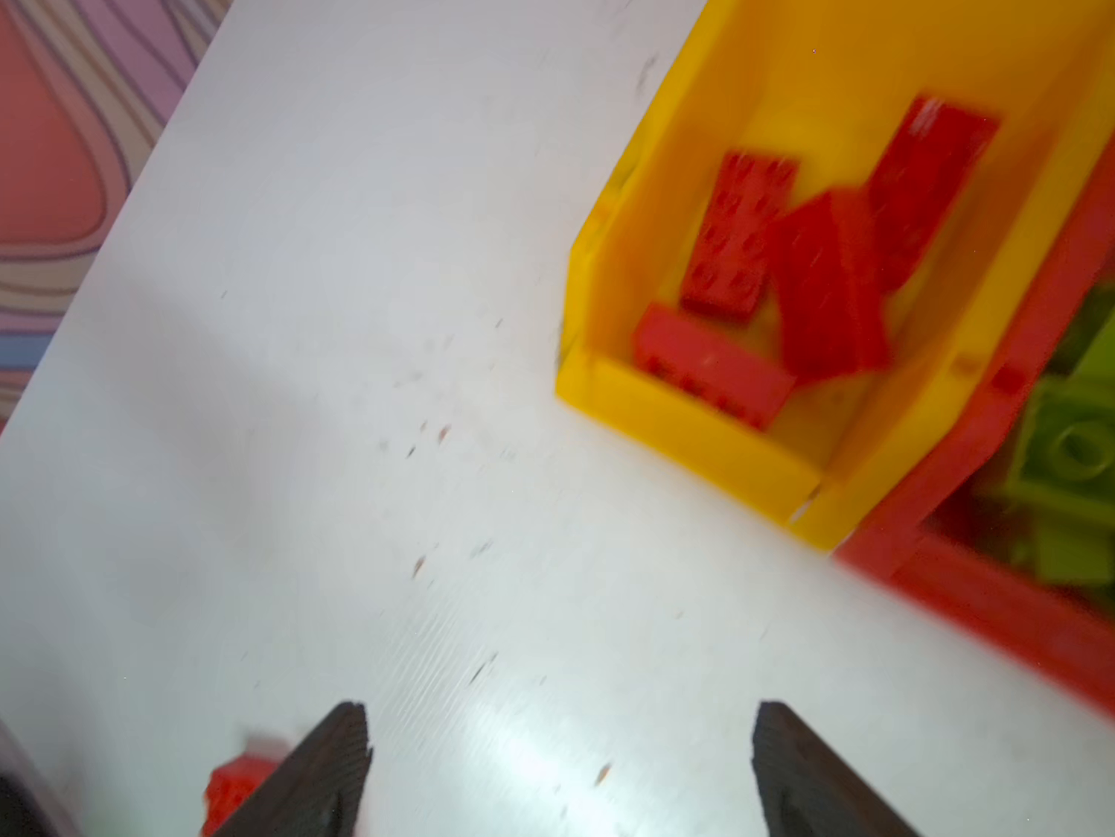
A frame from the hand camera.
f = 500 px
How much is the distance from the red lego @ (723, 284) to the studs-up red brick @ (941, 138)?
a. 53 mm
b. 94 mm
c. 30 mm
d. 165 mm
b. 94 mm
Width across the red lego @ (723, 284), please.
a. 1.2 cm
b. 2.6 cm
b. 2.6 cm
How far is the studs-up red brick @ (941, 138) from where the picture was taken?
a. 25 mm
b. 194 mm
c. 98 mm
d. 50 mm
b. 194 mm
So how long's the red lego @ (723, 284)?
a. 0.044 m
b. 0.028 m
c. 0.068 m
c. 0.068 m
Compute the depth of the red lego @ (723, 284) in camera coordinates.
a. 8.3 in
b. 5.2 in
a. 8.3 in
